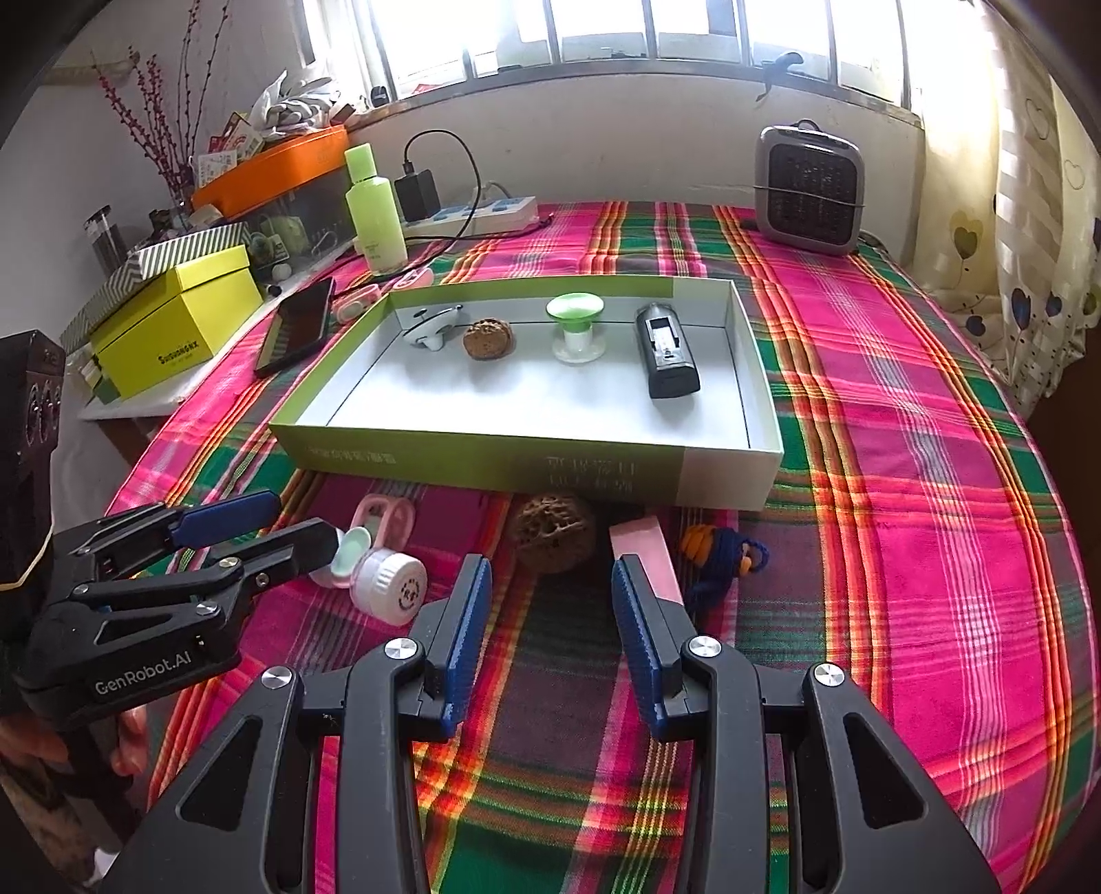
In this shot, the vertical image direction of the walnut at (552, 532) with respect to the small heater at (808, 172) is down.
The horizontal direction the small heater must move in the image to reach the shallow green-sided box at (525, 420) is left.
the on-screen vertical direction for getting the shallow green-sided box at (525, 420) to the small heater is up
the walnut is the destination; in depth from the camera, the shallow green-sided box at (525, 420) goes closer
In the image, the small heater is, relative to the walnut, on the right.
Pushing the walnut to the small heater moves it, in depth from the camera, farther
